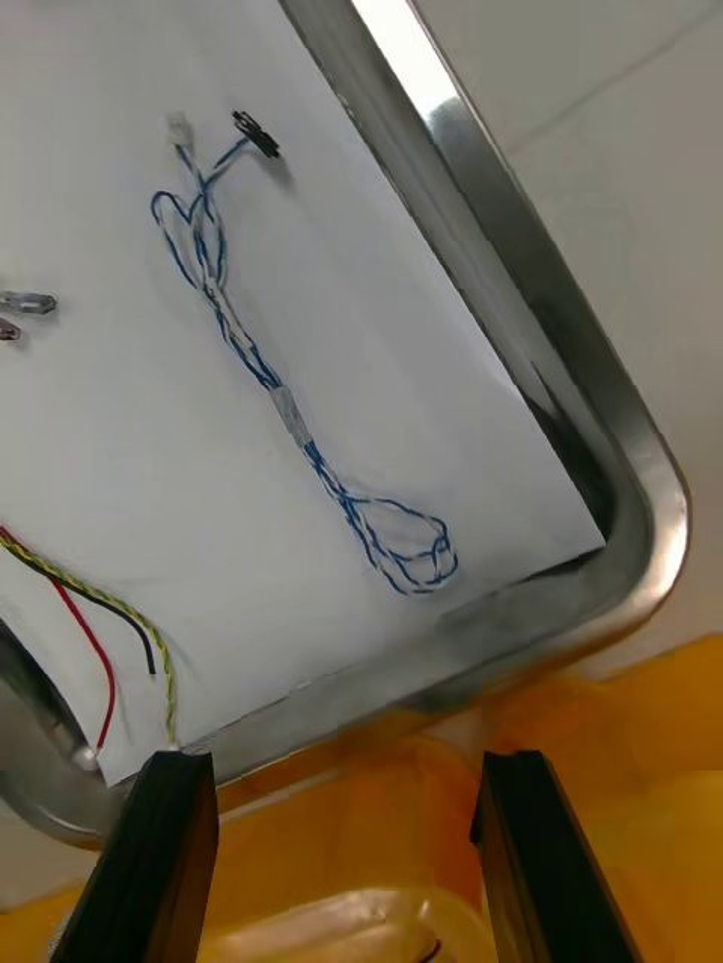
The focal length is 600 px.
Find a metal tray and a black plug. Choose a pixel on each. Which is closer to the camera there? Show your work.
Metal tray: at (413, 112), depth: about 13.7 cm
Black plug: at (247, 125), depth: about 16.7 cm
Comparison: 13.7 < 16.7
Closer to the camera: metal tray
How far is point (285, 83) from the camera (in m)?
0.16
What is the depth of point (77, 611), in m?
0.23
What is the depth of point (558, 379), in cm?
15.5
